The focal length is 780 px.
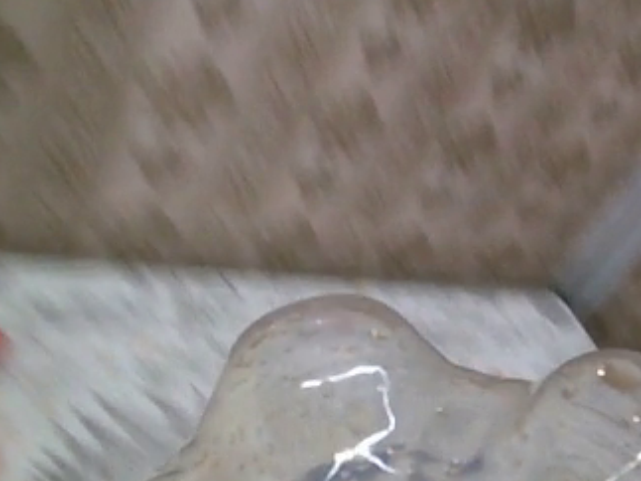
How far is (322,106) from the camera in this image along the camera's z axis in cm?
63.8

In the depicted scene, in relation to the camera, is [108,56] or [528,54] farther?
[528,54]

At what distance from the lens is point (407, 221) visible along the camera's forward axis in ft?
2.559

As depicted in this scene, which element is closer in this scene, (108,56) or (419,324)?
(108,56)

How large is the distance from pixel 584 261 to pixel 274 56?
0.531 m

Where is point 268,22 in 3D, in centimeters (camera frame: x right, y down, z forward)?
(-3.6, -15.5, 56.8)

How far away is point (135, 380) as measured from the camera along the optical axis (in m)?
0.568

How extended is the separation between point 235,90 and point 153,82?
0.202ft

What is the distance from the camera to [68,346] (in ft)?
1.858

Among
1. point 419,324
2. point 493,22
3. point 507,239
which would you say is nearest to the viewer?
point 493,22

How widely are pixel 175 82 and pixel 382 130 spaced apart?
0.190 meters

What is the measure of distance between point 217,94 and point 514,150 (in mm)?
320

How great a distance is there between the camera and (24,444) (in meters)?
0.494

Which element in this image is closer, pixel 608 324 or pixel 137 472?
pixel 137 472

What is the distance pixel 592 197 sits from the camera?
34.23 inches

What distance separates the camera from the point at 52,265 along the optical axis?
625 mm

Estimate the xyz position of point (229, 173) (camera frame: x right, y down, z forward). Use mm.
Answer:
(-74, -54, 650)

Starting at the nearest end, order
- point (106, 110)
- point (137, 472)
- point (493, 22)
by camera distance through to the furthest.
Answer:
point (137, 472) < point (106, 110) < point (493, 22)

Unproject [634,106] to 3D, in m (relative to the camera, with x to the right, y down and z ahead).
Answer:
(0.327, -0.140, 0.785)

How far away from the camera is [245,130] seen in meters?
0.626

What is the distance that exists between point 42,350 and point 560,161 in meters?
0.537

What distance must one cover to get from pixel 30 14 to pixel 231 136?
17.3 centimetres

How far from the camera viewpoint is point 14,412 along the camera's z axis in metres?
0.510
